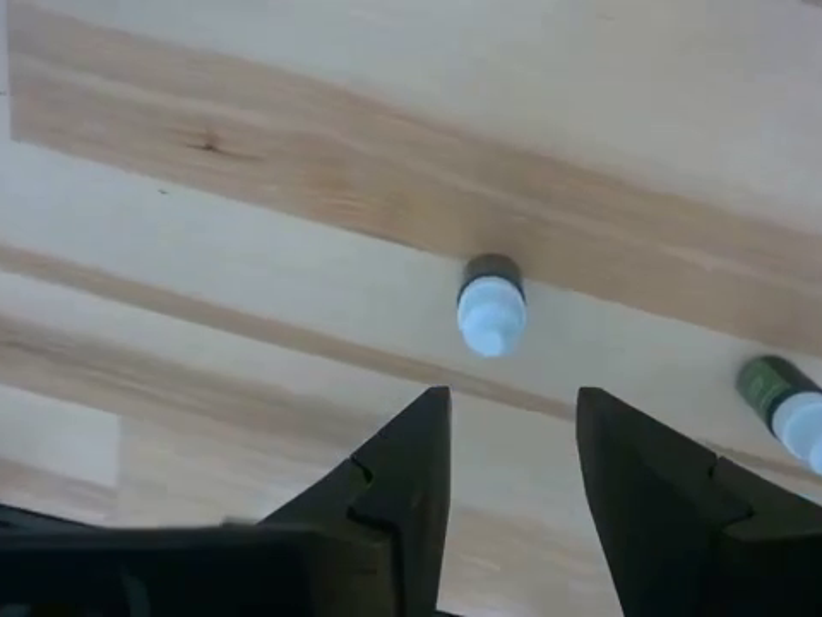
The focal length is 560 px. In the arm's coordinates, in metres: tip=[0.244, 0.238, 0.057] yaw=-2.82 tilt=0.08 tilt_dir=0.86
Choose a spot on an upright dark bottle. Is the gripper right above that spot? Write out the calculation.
Upright dark bottle: pixel (492, 305)
Going straight down, the gripper lands at: (511, 323)
Offset right in the picture ≈ -0.006 m
Offset up in the picture ≈ 0.004 m
Picture right, in the arm's axes = (cos(yaw), sin(yaw)) = (cos(-2.82), sin(-2.82)) = (-0.949, -0.316)
Picture up, in the arm's axes = (-sin(yaw), cos(yaw)) = (0.316, -0.949)
Move = offset right × picture right + offset up × picture up = -0.006 × (-0.949, -0.316) + 0.004 × (0.316, -0.949) = (0.007, -0.002) m
New position = tip + move = (0.244, 0.238) + (0.007, -0.002) = (0.251, 0.236) m
Distance to move = √(0.007² + (-0.002)²) = 0.007 m
Lined up (within 0.02 m)? 0.007 < 0.02, so yes
